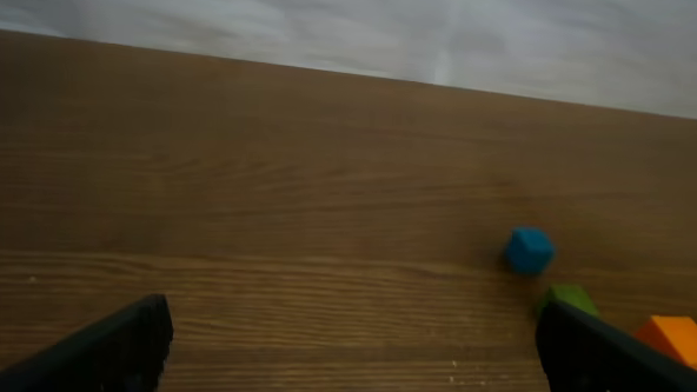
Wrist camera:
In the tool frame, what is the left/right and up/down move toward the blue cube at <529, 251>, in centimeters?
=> Right: 13.5 centimeters; down: 11.7 centimeters
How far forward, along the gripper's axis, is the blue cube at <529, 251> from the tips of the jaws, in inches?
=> 7.6 inches
